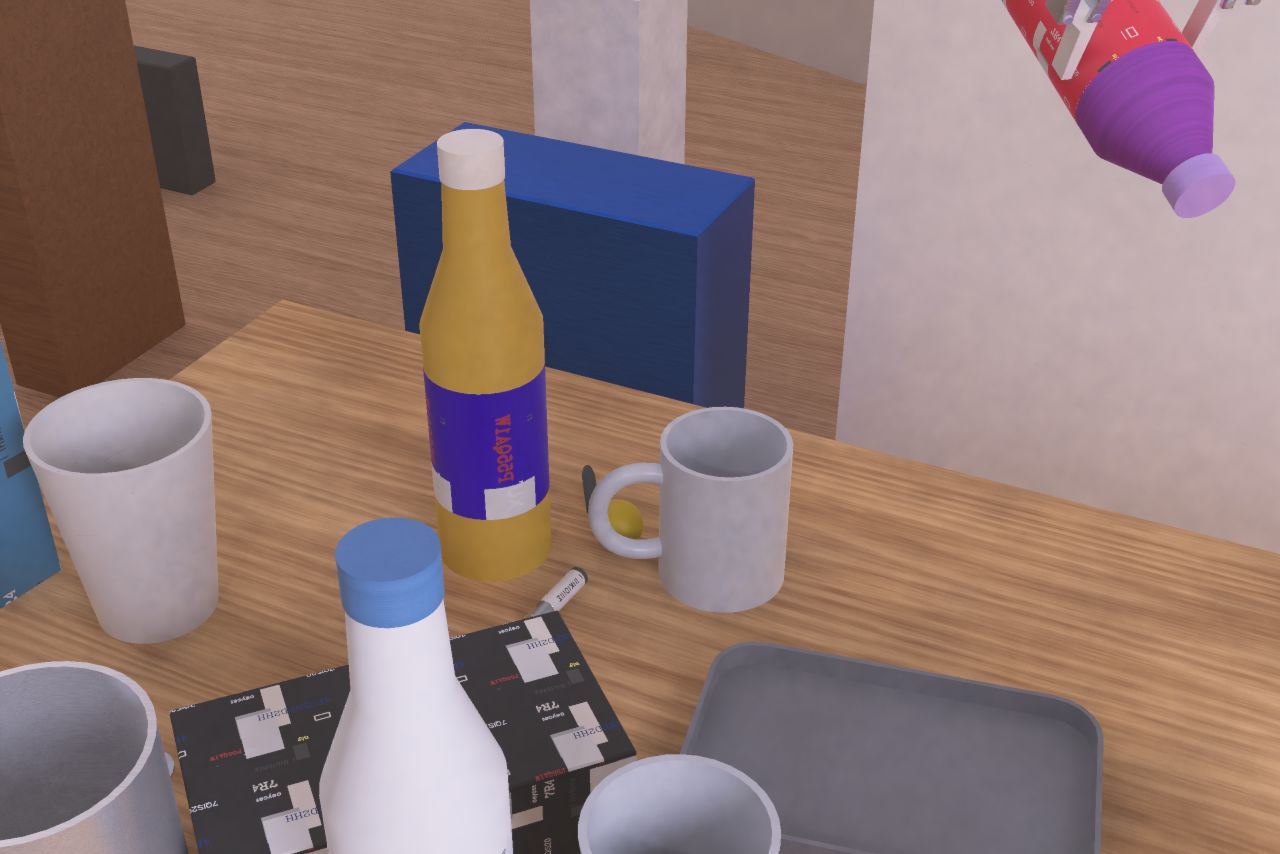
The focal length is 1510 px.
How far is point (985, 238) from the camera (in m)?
2.003
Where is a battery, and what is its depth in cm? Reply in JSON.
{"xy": [560, 593], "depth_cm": 76.1}
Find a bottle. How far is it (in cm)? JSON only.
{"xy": [407, 712], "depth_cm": 44.8}
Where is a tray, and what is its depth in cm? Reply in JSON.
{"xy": [901, 755], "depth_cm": 67.8}
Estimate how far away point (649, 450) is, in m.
0.886
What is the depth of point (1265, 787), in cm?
66.6
